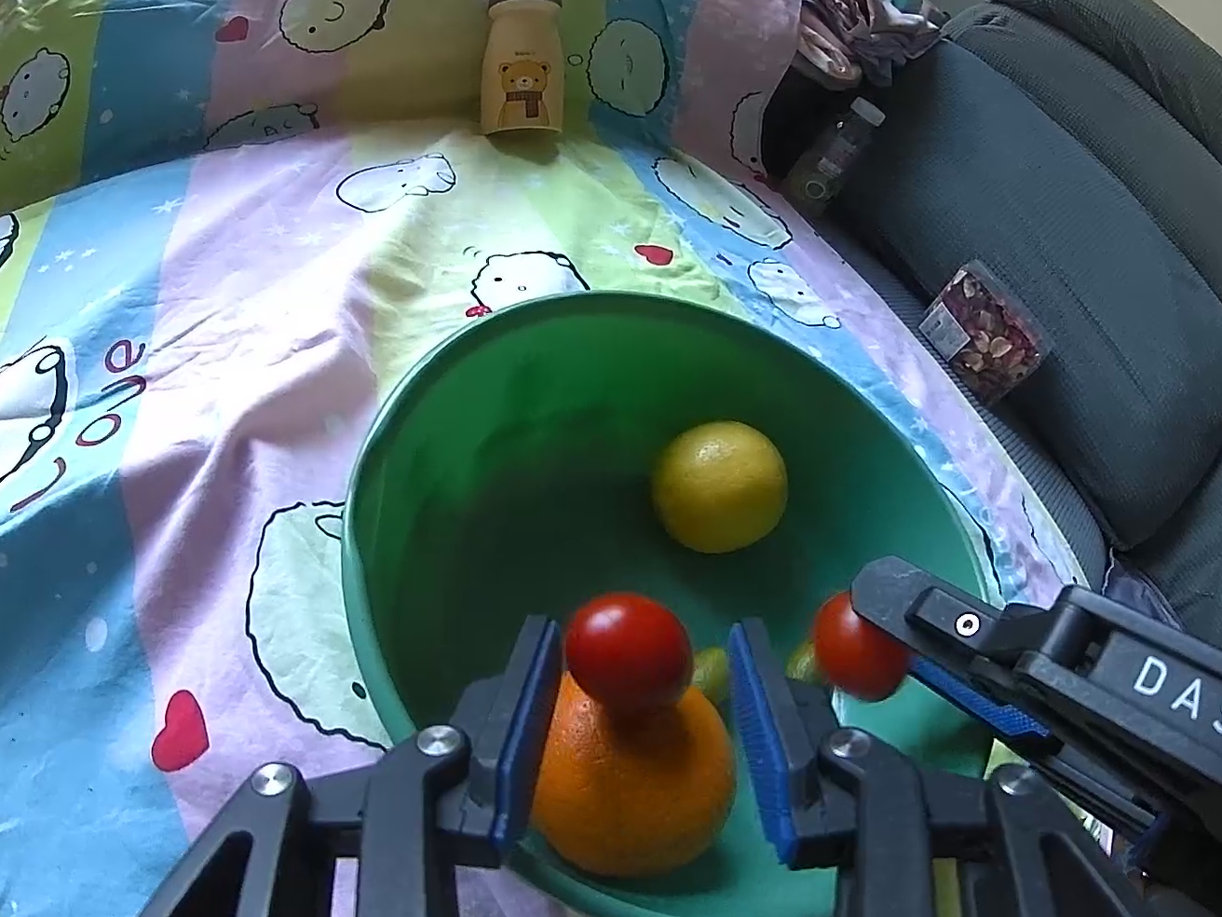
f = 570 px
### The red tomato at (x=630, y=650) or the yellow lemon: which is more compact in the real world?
red tomato

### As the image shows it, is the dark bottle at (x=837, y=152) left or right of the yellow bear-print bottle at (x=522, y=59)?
right

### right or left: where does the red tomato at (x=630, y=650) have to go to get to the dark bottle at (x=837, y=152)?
right

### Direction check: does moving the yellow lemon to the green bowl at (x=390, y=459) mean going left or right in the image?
left

